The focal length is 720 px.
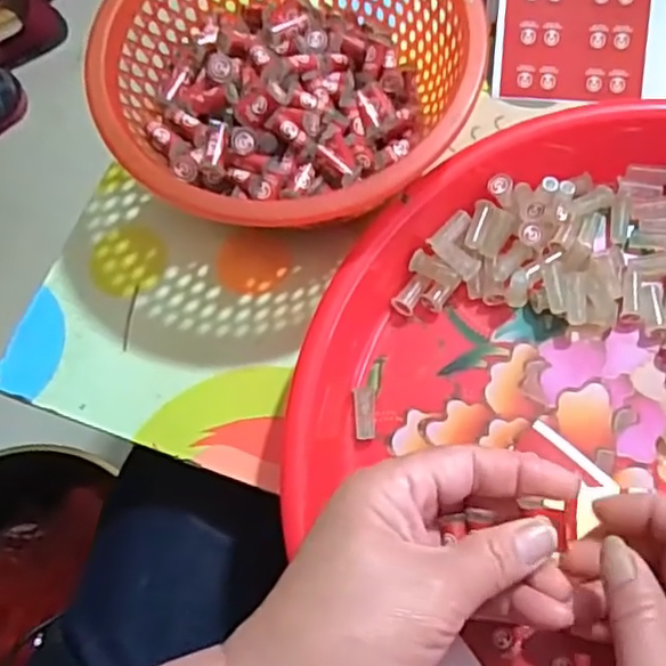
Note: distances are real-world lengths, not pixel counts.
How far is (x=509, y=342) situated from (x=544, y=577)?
11.7 centimetres

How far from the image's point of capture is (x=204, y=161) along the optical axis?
1.130 feet

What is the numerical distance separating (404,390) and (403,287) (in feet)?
0.165

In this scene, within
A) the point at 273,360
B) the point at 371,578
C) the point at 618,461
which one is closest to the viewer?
the point at 371,578

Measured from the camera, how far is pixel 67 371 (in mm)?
375

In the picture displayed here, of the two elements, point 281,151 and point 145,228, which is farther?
point 145,228

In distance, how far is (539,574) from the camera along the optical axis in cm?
25.7

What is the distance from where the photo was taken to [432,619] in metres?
0.224

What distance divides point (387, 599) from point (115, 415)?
0.189m

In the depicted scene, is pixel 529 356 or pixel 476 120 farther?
pixel 476 120

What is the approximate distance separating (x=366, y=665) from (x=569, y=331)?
18.5cm

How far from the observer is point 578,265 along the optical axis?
0.330 meters

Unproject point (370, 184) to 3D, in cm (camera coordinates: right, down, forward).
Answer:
(1.7, -6.5, 31.4)

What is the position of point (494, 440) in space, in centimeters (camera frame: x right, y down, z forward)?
(7.5, 5.0, 32.4)

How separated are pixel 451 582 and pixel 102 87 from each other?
0.851 ft

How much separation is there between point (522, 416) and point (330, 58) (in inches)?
7.96

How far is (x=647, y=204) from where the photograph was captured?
345 mm

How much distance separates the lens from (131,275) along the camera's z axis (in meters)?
0.385

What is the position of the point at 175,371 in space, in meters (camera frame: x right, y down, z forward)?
(-0.075, 0.019, 0.366)

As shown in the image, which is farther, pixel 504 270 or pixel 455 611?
pixel 504 270

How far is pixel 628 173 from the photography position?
0.346 m

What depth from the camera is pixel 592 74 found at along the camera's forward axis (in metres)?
0.375

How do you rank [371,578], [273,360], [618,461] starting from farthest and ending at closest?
[273,360], [618,461], [371,578]
